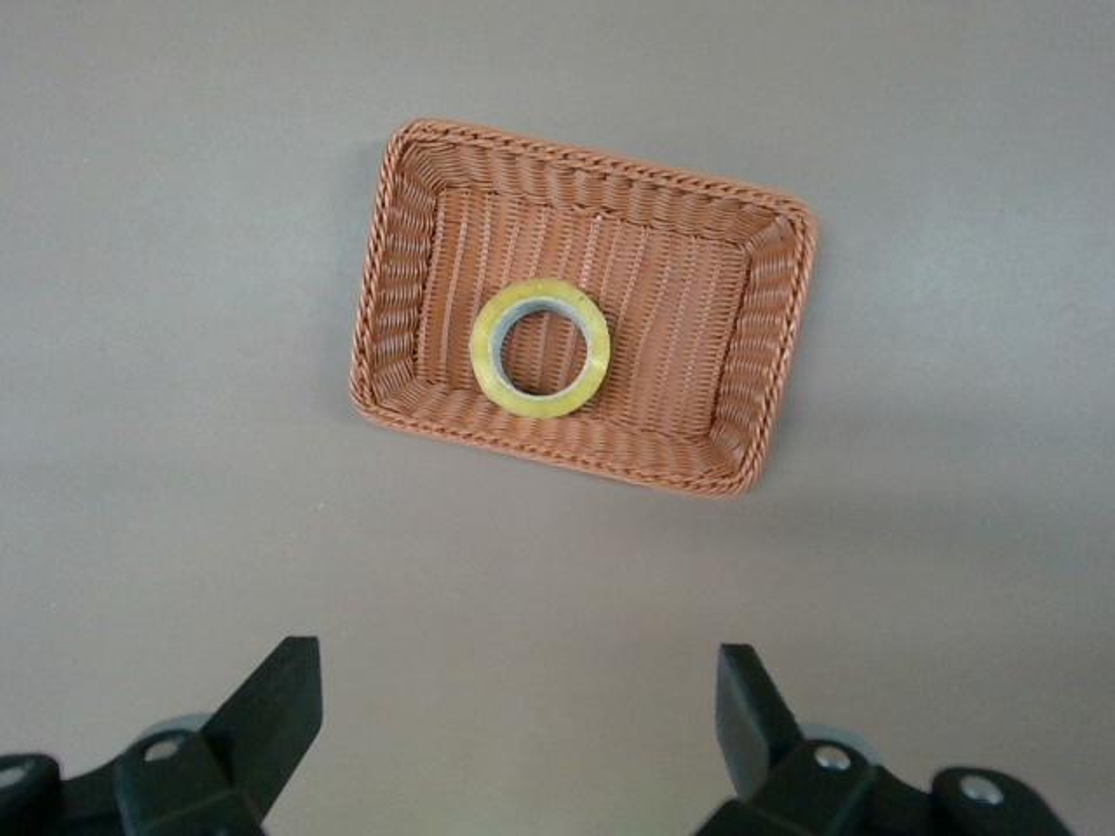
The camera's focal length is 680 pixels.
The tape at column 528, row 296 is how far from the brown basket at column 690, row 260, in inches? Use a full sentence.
Measured point to point, the brown basket at column 690, row 260 and the tape at column 528, row 296 are 5.8 in apart.
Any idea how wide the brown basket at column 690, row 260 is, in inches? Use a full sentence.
The brown basket at column 690, row 260 has a width of 9.7 in.
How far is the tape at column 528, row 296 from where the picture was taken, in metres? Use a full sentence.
The depth of the tape at column 528, row 296 is 0.555 m.
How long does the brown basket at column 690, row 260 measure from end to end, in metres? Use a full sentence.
Measured end to end, the brown basket at column 690, row 260 is approximately 0.346 m.
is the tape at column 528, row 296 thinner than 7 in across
yes
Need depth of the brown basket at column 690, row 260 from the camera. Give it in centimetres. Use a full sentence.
From the lens, the brown basket at column 690, row 260 is about 58.4 cm away.
